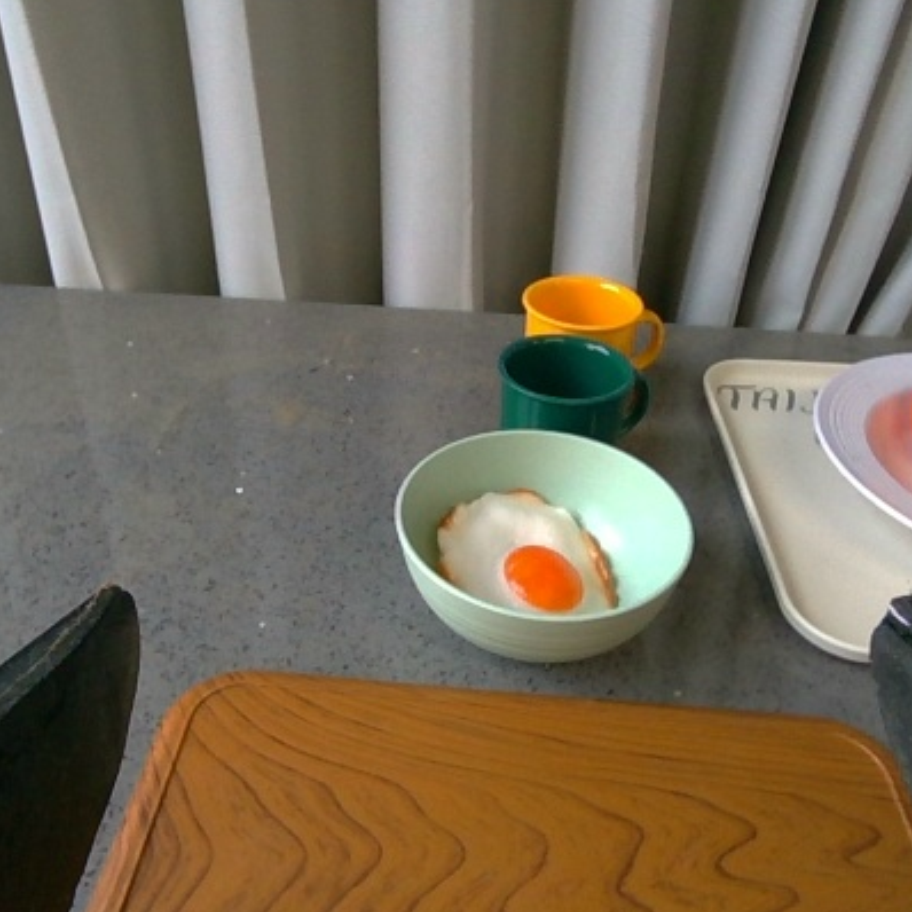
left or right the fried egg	right
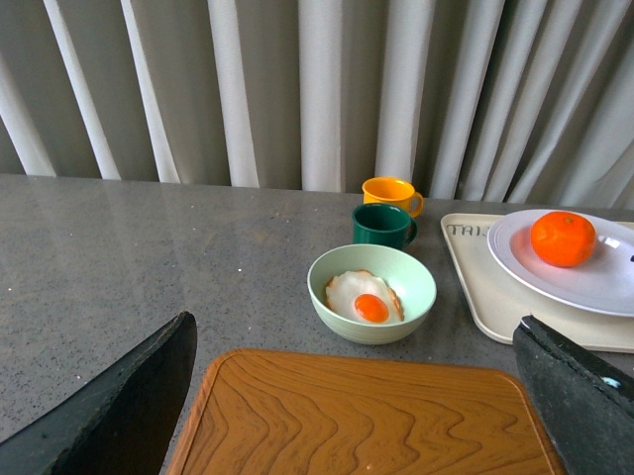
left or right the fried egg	right
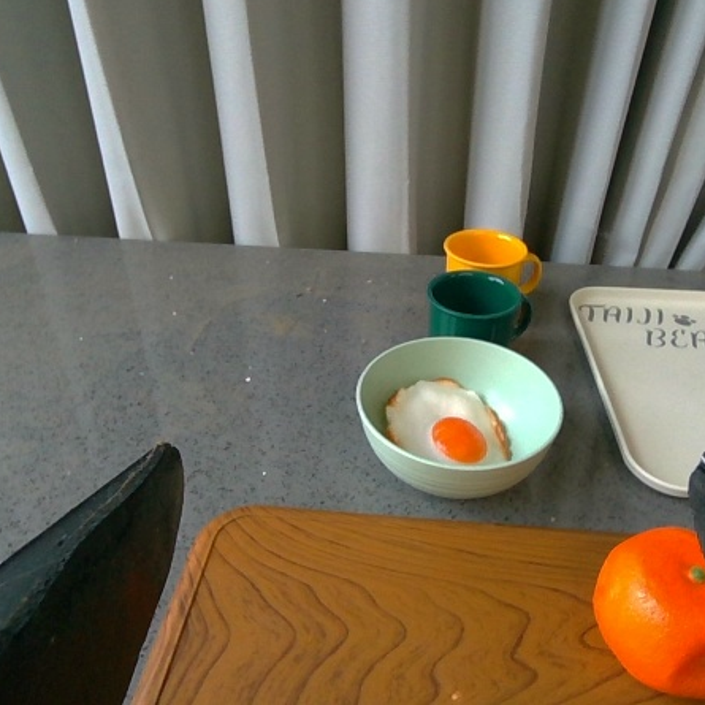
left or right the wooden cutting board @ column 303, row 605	left
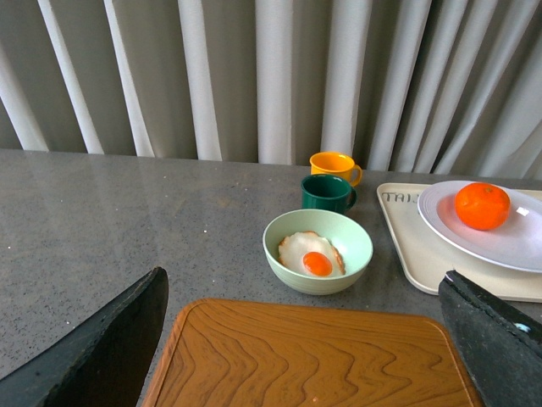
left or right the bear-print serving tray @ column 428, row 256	right
